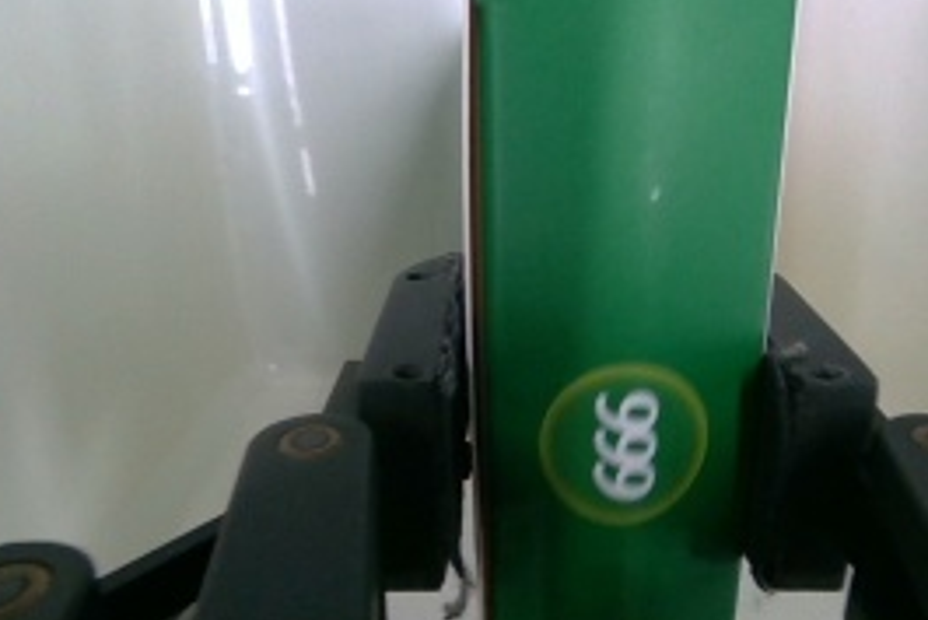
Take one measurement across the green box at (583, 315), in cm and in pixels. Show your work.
True size ~ 2.9 cm
Edge pixels: (478, 315), (765, 315)
Size in the image = 765 - 478 = 287 px
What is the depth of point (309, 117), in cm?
20.0
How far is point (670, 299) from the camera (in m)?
0.076
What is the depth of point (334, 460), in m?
0.068
